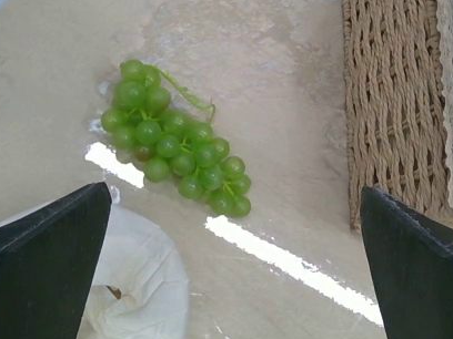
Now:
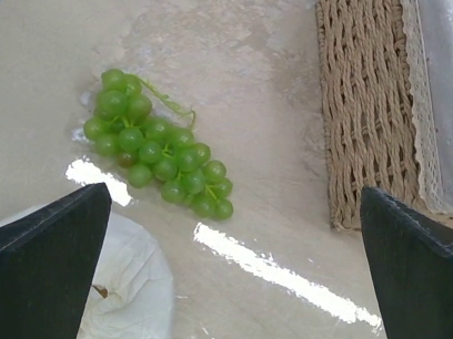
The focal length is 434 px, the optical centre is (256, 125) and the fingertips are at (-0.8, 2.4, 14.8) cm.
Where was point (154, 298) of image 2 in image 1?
[169, 301]
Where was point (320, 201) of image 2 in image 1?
[340, 200]
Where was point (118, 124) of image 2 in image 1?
[136, 116]
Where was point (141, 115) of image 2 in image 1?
[160, 108]
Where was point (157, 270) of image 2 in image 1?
[172, 272]
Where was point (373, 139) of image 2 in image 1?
[399, 140]
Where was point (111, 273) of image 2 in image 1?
[125, 274]
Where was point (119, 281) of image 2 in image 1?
[133, 283]
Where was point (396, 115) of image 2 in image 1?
[426, 117]
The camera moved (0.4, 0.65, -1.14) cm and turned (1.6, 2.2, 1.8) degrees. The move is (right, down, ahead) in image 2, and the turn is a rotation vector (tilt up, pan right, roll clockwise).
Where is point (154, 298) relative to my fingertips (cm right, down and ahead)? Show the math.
Match in image 1: (169, 301)
Lens distortion: small
Corrected for the turn = (169, 301) rotated by (-1.6, -2.2, -1.8) degrees = (156, 320)
Parallax in y = 320 - 298 = 22 px
Pixels from centre = 320 - 125 = 195 px
Depth = (focal length * move down - pixels from centre * move ahead) / parallax = (434 * 0.65 - 195 * (-1.14)) / 22 = (282.1 - (-222.3)) / 22 = 504.4 / 22 = 22.9 cm
Right of the camera = (x - centre x) * depth / focal length = (154 - 256) * 22.9 / 434 = -5.4 cm
Down from the camera = (y - centre y) * depth / focal length = (298 - 125) * 22.9 / 434 = 9.1 cm
Offset = (right, down, depth) - fingertips = (-5.4, 9.1, 22.9) - (-0.8, 2.4, 14.8) = (-4.6, 6.7, 8.1) cm
Is that point where the fingertips would close? no
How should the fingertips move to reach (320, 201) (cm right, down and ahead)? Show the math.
Match in image 1: (340, 200)
Lens distortion: small
Corrected for the turn = (340, 200) rotated by (-1.6, -2.2, -1.8) degrees = (326, 210)
Parallax in y = 210 - 201 = 9 px, too small to triangulate
Estimated depth ≈ 39.9 cm
Right of the camera = (x - centre x) * depth / focal length = (320 - 256) * 39.9 / 434 = 5.9 cm
Down from the camera = (y - centre y) * depth / focal length = (201 - 125) * 39.9 / 434 = 7.0 cm
Offset = (right, down, depth) - fingertips = (5.9, 7.0, 39.9) - (-0.8, 2.4, 14.8) = (6.7, 4.6, 25.1) cm
Is that point where the fingertips would close? no
